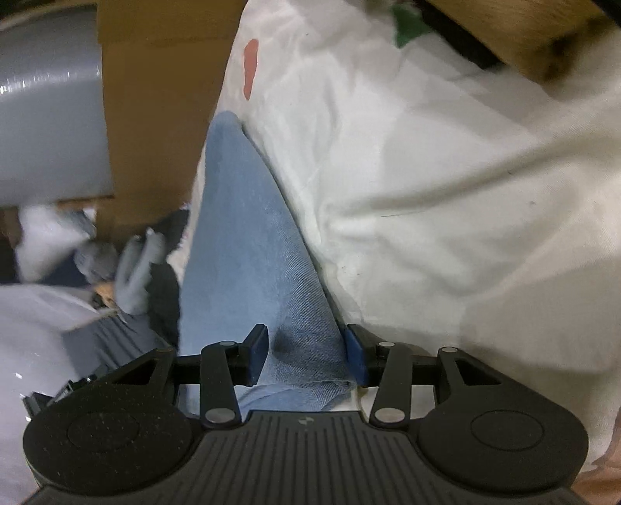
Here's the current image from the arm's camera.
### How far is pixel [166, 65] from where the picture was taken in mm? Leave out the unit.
338

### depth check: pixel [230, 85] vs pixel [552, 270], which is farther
pixel [230, 85]

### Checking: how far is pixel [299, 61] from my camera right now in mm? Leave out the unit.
177

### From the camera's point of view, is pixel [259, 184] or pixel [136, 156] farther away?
pixel [136, 156]

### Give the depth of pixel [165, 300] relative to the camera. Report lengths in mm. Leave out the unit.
690

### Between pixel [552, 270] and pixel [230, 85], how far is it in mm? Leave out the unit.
404

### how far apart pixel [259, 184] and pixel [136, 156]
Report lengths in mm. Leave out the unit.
512

